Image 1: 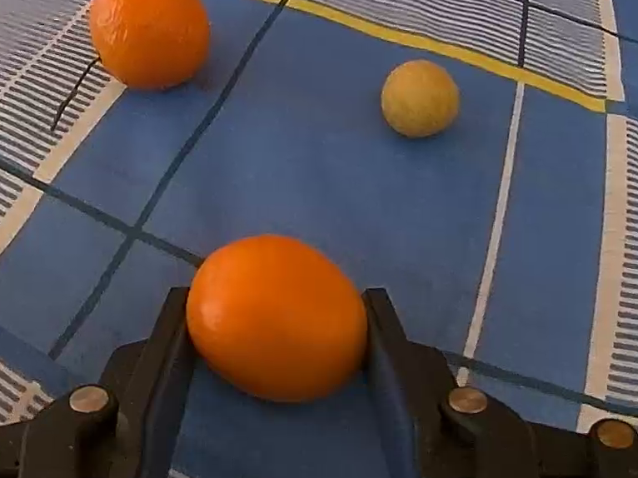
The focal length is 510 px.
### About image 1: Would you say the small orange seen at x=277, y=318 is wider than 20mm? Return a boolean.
True

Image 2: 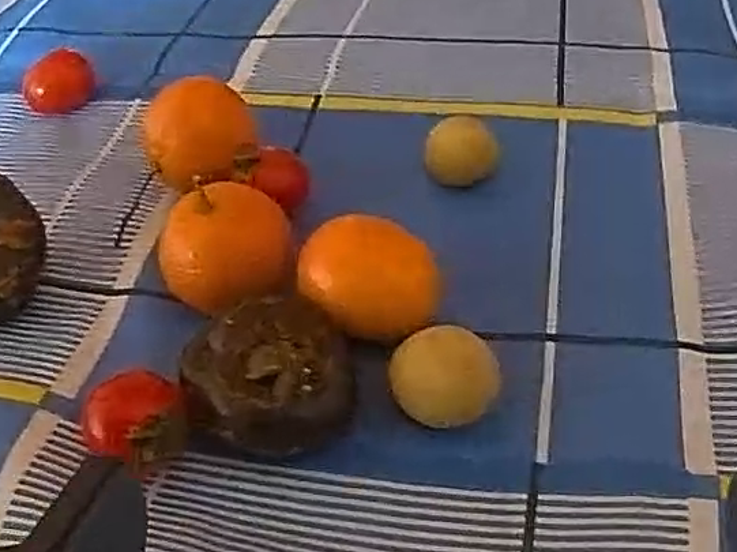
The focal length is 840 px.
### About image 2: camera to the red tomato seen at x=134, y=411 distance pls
About 192mm from the camera.

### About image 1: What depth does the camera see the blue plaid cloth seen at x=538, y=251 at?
Depth: 132mm.

